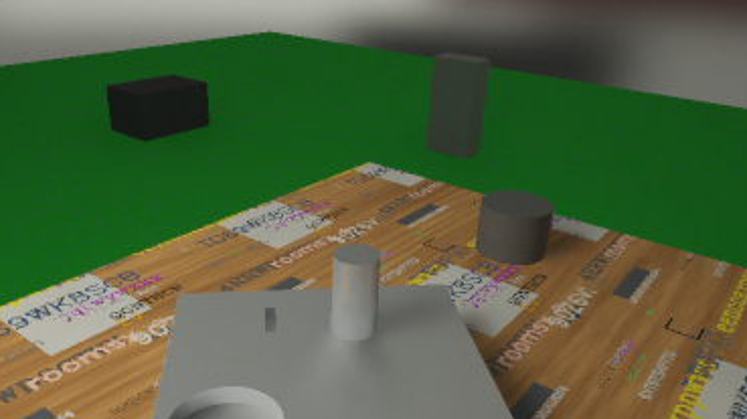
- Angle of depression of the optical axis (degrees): 23
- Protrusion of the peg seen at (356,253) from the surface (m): 0.044
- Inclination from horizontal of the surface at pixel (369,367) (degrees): 0
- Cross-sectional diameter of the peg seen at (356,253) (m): 0.024
